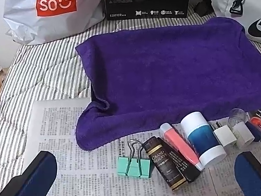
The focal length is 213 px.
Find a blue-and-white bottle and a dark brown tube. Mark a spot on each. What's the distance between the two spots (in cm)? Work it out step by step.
Blue-and-white bottle: pixel (203, 137), depth: about 27.0 cm
Dark brown tube: pixel (167, 162), depth: about 26.4 cm
Difference in the image plane: about 5.7 cm
Depth difference = 27.0 - 26.4 = 0.6 cm
Distance = sqrt(difference in the image plane^2 + depth difference^2) = sqrt(5.7^2 + 0.6^2) = 5.7 cm
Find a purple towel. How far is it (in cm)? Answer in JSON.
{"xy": [177, 70], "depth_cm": 39.4}
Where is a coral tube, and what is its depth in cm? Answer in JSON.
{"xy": [179, 144], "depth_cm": 28.8}
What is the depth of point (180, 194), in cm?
25.0
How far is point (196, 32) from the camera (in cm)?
44.5
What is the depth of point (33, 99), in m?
0.354
